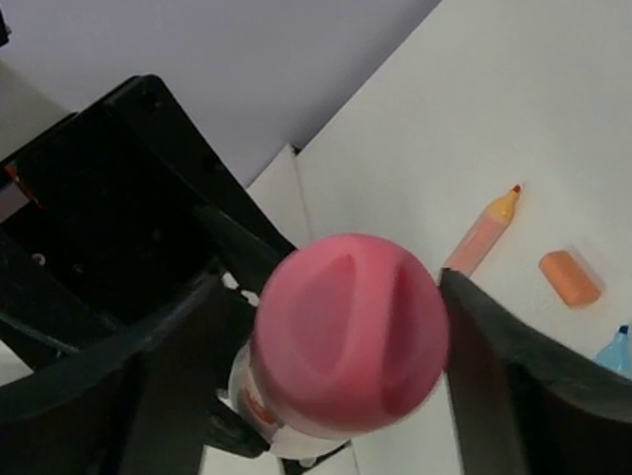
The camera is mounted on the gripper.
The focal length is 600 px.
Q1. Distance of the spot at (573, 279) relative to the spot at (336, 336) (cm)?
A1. 31.3 cm

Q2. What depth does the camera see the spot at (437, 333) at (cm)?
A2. 12.7 cm

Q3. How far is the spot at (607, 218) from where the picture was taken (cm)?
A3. 39.1 cm

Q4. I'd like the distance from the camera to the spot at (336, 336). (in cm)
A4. 11.8 cm

